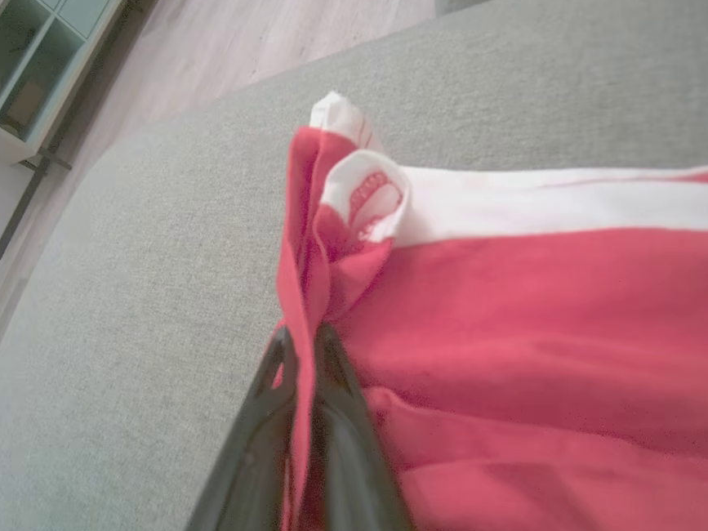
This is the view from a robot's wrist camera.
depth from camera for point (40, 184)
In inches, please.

70.8 in

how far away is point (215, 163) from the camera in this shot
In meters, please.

0.285 m

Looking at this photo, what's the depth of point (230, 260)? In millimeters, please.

223 mm

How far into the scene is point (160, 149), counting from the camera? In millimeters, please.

358 mm

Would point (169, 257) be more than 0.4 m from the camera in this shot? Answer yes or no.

no

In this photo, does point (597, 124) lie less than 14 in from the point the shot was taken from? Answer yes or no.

yes

